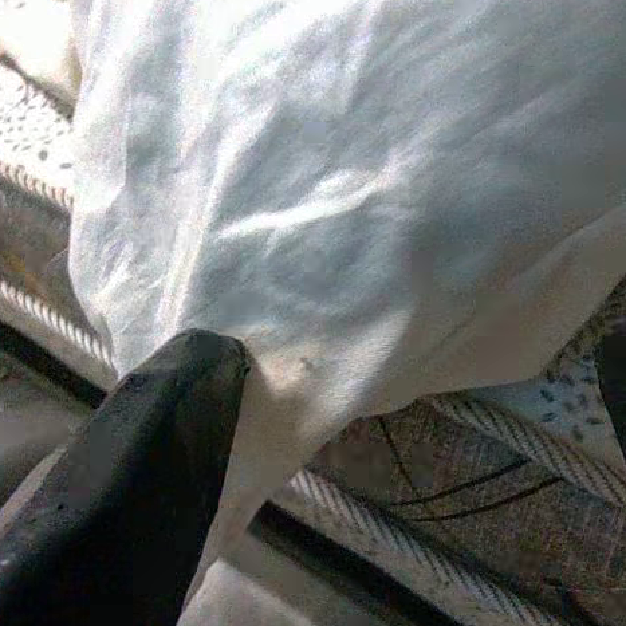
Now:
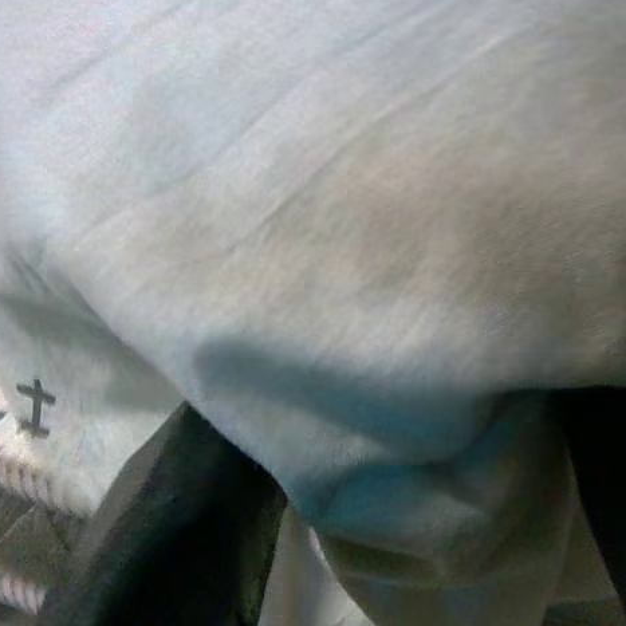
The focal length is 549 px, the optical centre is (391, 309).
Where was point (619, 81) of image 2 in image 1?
out of view
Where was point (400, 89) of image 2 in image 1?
out of view
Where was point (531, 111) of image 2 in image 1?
out of view
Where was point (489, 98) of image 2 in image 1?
out of view
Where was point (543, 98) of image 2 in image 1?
out of view
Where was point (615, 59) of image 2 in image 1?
out of view
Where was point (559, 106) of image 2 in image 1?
out of view
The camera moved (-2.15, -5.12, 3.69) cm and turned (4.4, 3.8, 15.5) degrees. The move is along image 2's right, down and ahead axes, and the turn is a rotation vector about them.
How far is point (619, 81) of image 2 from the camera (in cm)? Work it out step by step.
Same point in image 1: out of view, so can't triangulate
Estimated depth ≈ 6.3 cm
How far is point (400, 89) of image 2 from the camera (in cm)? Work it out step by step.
Same point in image 1: out of view, so can't triangulate
Estimated depth ≈ 6.7 cm
